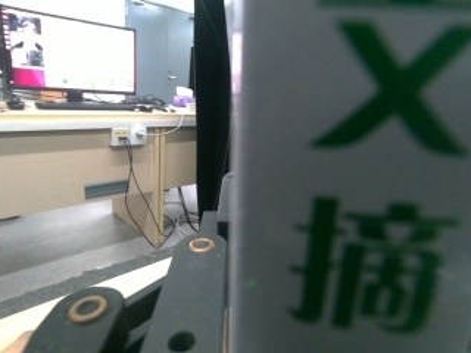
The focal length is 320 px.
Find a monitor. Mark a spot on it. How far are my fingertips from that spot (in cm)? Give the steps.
Where the fingertips would meet: pixel (272, 197), depth: about 11.4 cm
Monitor: pixel (69, 55), depth: about 159.0 cm
Ahead = object depth - fingertip depth = 159.0 - 11.4 = 147.6 cm
Right of the fingertips: about -88.9 cm
Down from the fingertips: about -61.6 cm
Total distance = sqrt(ahead^2 + right^2 + down^2) = sqrt(147.6^2 + (-88.9)^2 + (-61.6)^2) = 183.0 cm
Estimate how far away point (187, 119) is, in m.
1.730
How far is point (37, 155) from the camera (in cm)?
130.1
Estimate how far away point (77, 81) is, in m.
1.642
